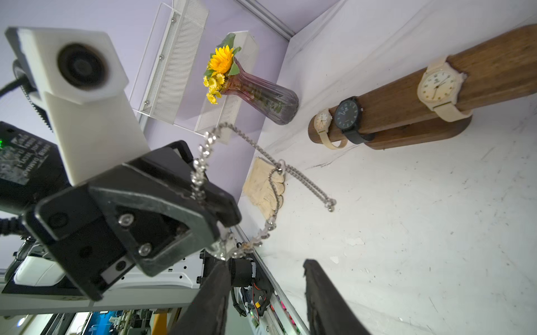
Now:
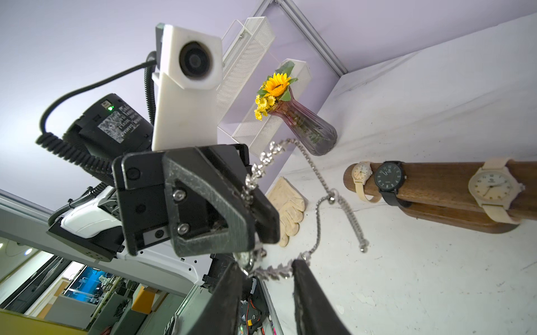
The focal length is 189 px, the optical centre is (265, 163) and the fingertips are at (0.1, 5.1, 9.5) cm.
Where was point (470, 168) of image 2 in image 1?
[416, 77]
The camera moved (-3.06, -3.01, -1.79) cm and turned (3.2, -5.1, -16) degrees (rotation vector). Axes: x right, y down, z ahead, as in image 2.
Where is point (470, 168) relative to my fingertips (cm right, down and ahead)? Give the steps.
In image 1: (416, 77)
Lens distortion: small, but non-square pixels can throw off triangulation
Depth by eye ~ 20.8 cm
Right of the camera = (x - centre x) * depth / focal length = (470 - 265) * 20.8 / 189 = 22.6 cm
Down from the camera = (y - centre y) * depth / focal length = (168 - 163) * 20.8 / 189 = 0.6 cm
Offset = (right, down, depth) - fingertips = (22.6, 0.6, 20.8) - (0.1, 5.1, 9.5) = (22.5, -4.5, 11.3) cm
Between the fingers? no
